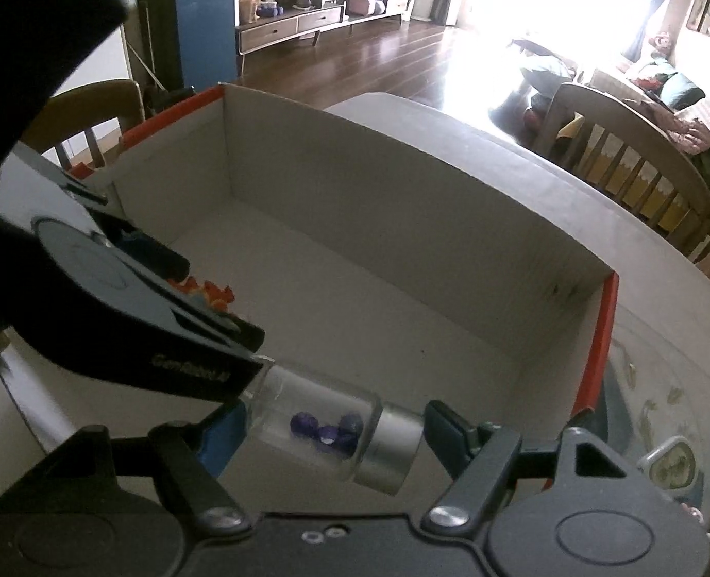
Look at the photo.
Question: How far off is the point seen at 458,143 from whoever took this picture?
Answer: around 422 mm

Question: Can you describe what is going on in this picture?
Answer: Dark gripper fingers are around a clear, silver-capped jar over an open box with a pale interior on a table, with a living area behind.

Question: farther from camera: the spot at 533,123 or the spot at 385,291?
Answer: the spot at 533,123

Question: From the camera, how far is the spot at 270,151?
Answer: around 259 mm

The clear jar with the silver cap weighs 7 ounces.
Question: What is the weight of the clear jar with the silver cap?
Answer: 7 ounces

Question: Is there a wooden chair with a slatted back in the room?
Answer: Yes, there are wooden chairs with slatted backs by the table.

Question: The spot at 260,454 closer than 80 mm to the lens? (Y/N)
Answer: N

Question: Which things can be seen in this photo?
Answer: A robot gripper, a clear jar with purple items inside, an open box, a small orange-red item, a table, wooden chairs and a low cabinet are in view.

